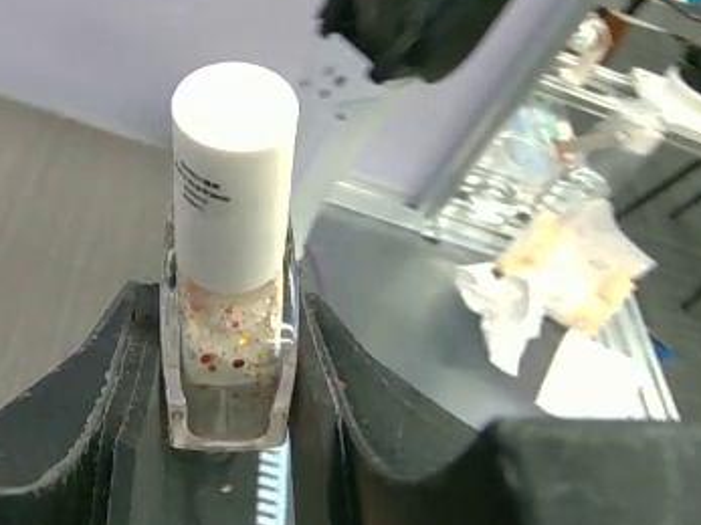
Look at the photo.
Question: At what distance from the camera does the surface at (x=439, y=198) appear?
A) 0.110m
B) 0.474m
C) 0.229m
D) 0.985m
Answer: D

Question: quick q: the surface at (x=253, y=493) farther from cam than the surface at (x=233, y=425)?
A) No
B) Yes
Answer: B

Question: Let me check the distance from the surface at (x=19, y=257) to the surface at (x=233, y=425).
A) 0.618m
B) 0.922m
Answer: A

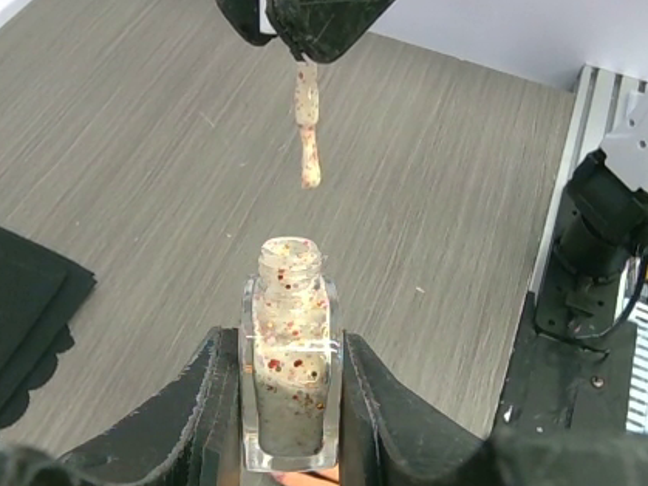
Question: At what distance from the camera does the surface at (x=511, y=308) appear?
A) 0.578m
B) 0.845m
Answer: A

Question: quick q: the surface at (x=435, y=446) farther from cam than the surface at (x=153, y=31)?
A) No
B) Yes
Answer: A

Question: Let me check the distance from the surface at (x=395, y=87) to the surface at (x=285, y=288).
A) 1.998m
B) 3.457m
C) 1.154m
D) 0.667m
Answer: D

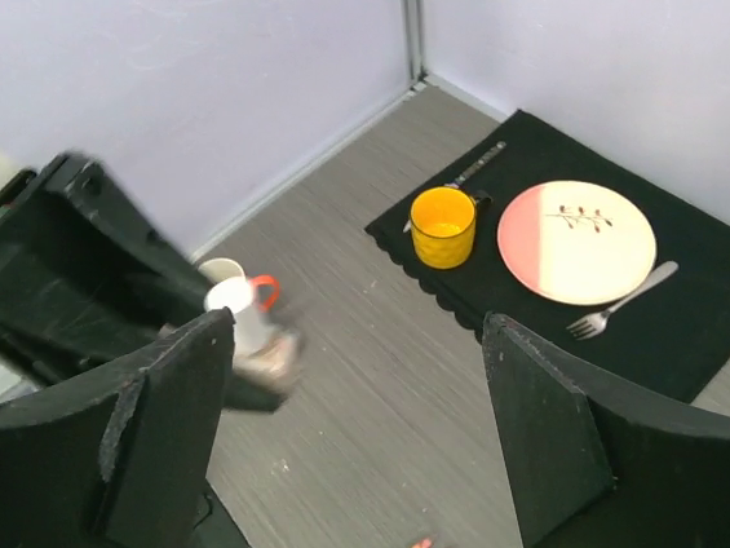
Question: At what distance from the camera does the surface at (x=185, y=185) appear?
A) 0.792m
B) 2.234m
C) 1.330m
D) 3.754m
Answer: A

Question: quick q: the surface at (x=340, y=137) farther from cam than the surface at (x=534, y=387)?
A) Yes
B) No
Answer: A

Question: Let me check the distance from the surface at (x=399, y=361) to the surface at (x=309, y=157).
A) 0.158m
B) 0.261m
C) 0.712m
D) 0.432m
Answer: D

